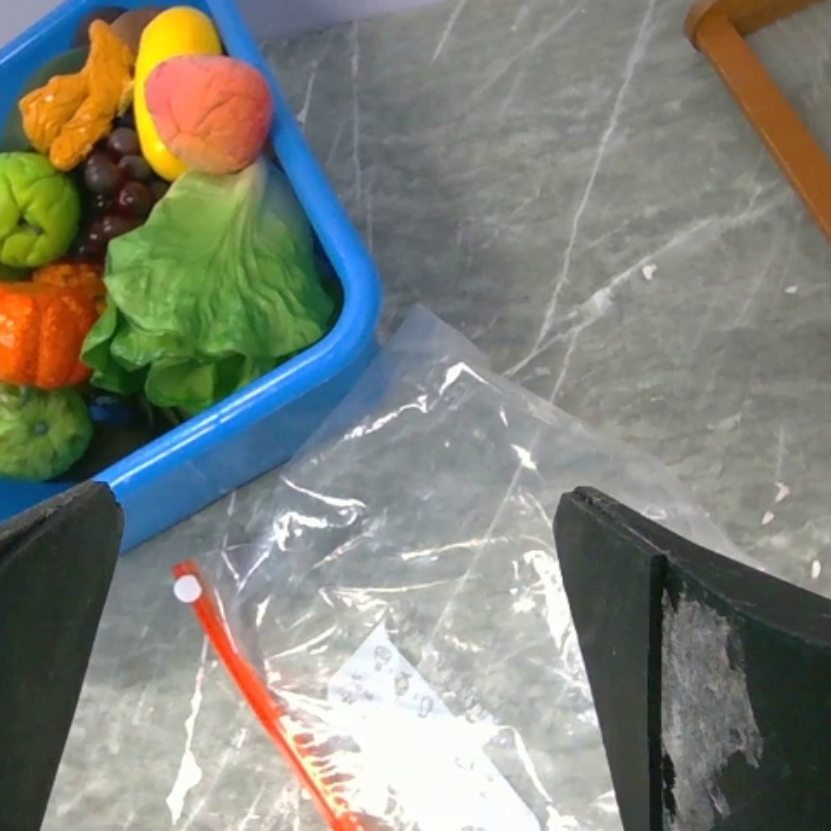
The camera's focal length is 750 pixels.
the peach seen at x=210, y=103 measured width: 6.4 centimeters.
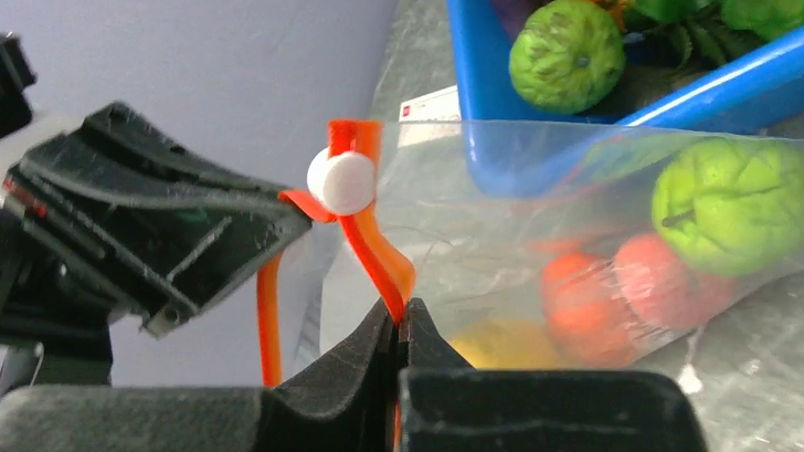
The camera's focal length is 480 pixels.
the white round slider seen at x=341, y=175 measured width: 1.6 centimeters.
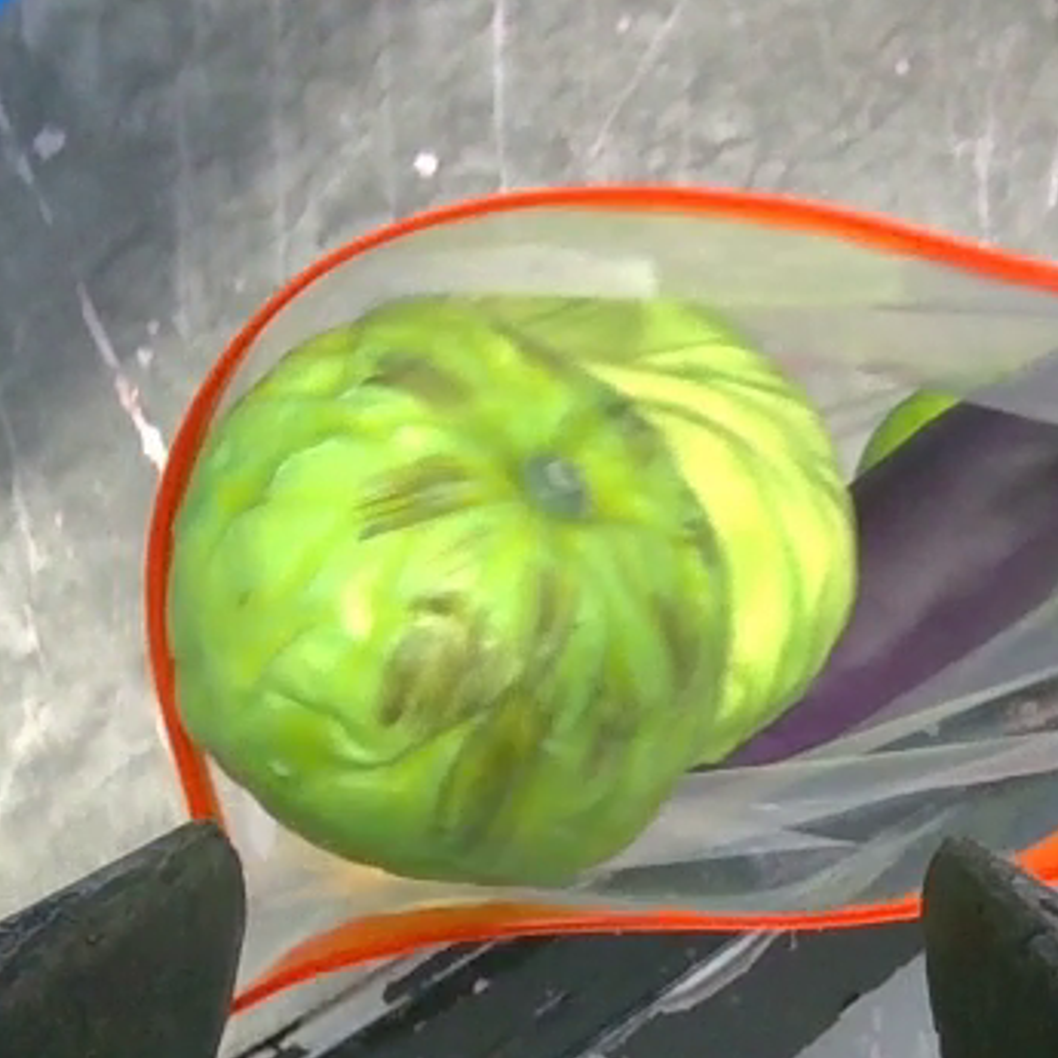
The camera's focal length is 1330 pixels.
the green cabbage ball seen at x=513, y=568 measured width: 9.2 centimeters.
